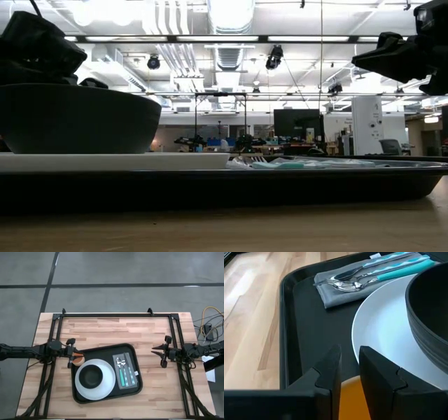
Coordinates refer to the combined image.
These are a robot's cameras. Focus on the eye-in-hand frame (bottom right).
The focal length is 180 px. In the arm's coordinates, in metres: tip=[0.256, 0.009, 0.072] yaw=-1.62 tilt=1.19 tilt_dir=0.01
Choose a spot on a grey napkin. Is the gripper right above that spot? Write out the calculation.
Grey napkin: at (335, 298)
Spot straight below the gripper: (360, 406)
Offset right in the image: about -0.020 m
Offset up in the image: about 0.152 m
Image right, in the arm's axes = (cos(yaw), sin(yaw)) = (cos(-1.62), sin(-1.62)) = (-0.049, -0.999)
Image up, in the arm's axes = (-sin(yaw), cos(yaw)) = (0.999, -0.049)
Move = offset right * image right + offset up * image up = -0.020 * (-0.049, -0.999) + 0.152 * (0.999, -0.049) = (0.153, 0.013) m
Target = tip + move = (0.256, 0.009) + (0.153, 0.013) = (0.409, 0.022) m
Length of the move = sqrt(0.153^2 + 0.013^2) = 0.154 m
Lined up (within 0.02 m)? 0.154 >= 0.02, so no
